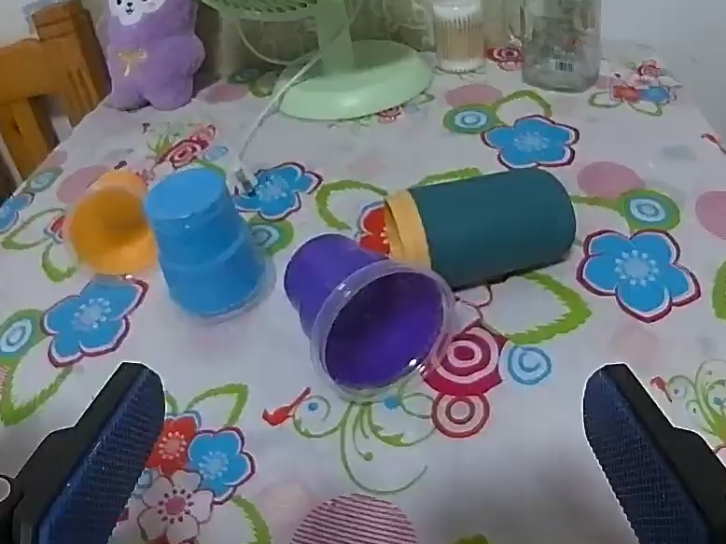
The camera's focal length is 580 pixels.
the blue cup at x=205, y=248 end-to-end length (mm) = 96
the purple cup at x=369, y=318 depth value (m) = 0.329
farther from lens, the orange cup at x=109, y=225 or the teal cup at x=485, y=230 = orange cup
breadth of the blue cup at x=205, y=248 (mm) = 60
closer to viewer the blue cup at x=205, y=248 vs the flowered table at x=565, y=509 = flowered table
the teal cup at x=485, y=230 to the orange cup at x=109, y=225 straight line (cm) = 29.2
